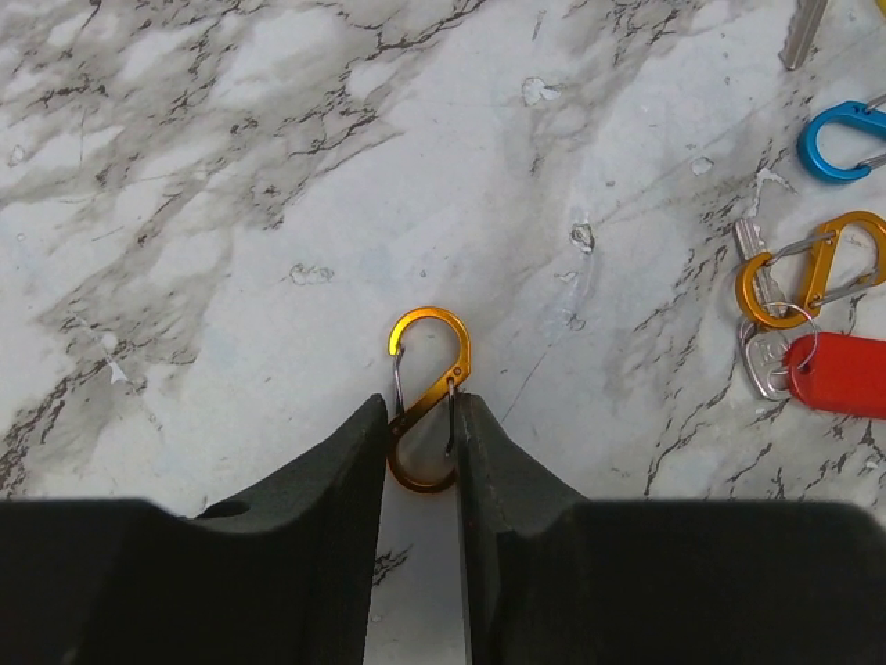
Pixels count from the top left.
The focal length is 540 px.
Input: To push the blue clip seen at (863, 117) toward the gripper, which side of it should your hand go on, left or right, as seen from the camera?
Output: right
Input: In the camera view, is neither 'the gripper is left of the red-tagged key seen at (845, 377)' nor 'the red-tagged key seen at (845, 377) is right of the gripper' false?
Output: yes
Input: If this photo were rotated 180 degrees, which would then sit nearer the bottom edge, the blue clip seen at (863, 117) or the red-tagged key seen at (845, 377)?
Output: the blue clip
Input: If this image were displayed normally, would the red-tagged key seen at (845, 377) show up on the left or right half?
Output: right
